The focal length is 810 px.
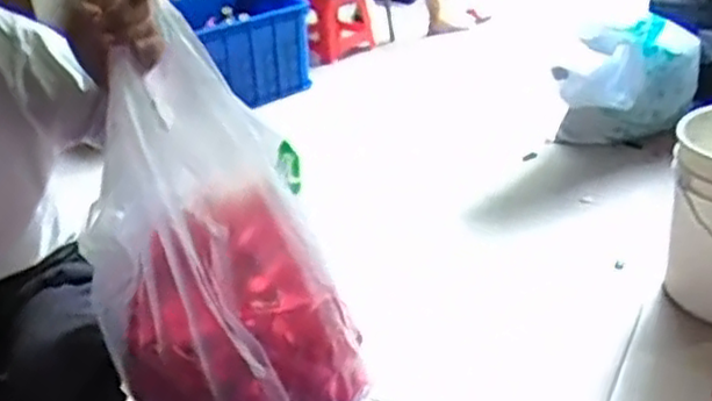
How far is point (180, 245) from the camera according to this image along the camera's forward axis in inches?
28.88

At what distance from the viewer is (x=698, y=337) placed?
1.47 metres

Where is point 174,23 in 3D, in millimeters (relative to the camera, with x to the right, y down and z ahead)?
(-157, -152, 703)

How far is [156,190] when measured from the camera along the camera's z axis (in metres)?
0.72

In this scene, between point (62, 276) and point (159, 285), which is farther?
point (62, 276)

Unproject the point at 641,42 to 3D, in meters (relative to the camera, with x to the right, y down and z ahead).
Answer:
(0.715, -0.395, 2.041)

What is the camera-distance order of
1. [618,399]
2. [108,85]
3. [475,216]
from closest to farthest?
1. [108,85]
2. [618,399]
3. [475,216]

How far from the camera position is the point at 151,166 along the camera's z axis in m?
0.71

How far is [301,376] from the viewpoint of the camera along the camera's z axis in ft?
2.71

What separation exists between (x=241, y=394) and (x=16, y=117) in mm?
405

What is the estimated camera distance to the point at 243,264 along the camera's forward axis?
825 millimetres

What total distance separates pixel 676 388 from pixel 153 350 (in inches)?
37.36

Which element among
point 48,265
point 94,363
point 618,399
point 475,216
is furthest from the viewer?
point 475,216

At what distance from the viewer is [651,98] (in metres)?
2.24

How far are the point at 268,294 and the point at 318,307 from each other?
5.6 centimetres

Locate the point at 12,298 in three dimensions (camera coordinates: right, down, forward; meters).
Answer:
(-0.479, 0.136, 1.127)

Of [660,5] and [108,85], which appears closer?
[108,85]

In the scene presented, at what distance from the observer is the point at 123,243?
2.466 feet

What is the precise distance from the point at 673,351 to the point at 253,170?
97.6cm

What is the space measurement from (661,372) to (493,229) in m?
0.73

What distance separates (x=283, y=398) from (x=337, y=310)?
0.337ft

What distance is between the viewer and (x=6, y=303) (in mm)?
1128

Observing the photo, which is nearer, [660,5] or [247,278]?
[247,278]
